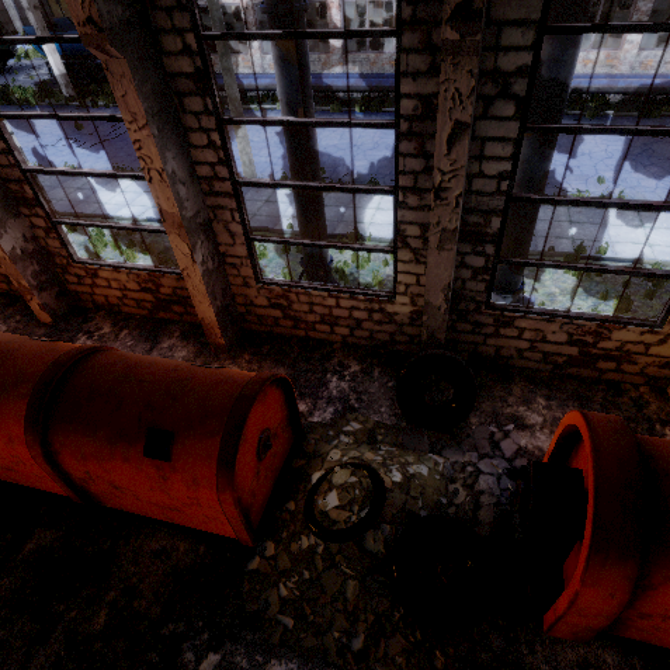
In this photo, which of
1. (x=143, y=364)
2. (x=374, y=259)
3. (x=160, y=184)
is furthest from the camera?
(x=374, y=259)

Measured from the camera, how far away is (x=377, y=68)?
2393 cm

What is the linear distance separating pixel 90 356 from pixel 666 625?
8.26m

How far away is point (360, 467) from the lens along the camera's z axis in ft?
22.1

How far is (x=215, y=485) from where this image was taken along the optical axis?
18.6 ft

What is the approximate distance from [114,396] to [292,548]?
10.8ft

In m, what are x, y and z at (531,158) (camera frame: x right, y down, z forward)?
(3.12, -2.77, 7.22)

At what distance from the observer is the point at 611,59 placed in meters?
20.9

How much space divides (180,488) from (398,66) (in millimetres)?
6243

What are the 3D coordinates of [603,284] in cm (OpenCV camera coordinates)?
(682, -125, 1128)

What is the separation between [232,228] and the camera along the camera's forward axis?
857cm

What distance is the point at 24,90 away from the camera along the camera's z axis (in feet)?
97.1

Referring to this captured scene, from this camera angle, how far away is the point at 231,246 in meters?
8.86

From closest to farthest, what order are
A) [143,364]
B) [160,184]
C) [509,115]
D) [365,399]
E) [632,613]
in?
[632,613] → [509,115] → [143,364] → [160,184] → [365,399]

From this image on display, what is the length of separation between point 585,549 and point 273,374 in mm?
4338

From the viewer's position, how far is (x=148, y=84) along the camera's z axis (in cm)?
671

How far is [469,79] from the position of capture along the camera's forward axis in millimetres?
5245

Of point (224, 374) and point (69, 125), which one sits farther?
point (69, 125)

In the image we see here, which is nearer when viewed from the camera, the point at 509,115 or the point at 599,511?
the point at 599,511

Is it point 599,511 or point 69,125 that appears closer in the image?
point 599,511

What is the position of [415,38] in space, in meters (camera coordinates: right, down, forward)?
(1.01, -3.66, 5.85)

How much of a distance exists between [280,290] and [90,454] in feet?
15.0

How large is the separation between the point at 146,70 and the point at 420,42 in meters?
3.78
